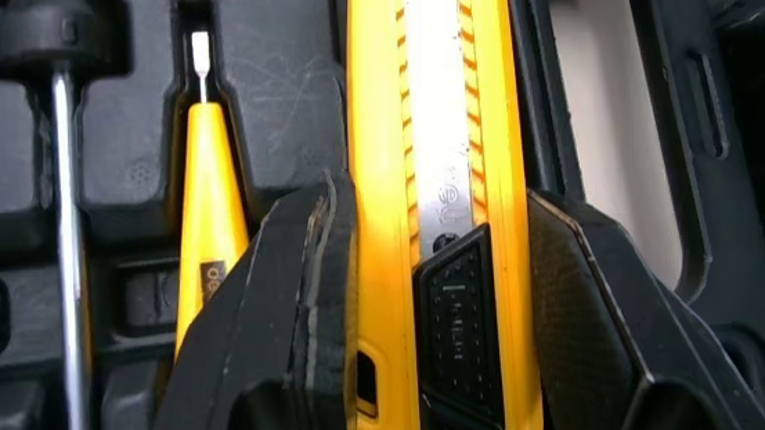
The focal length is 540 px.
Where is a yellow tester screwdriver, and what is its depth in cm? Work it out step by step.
Pixel: (213, 224)
Opposite edges: (184, 193), (240, 196)
Size in the image = √((240 − 184)² + (196 − 193)²) = 56 px
Actual size ≈ 1.0 cm
Depth = focal length × actual size ÷ size in the image = 540 × 1.0 ÷ 56 = 9.6 cm
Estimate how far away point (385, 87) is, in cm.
9.6
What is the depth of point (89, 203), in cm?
9.5
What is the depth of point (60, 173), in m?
0.097
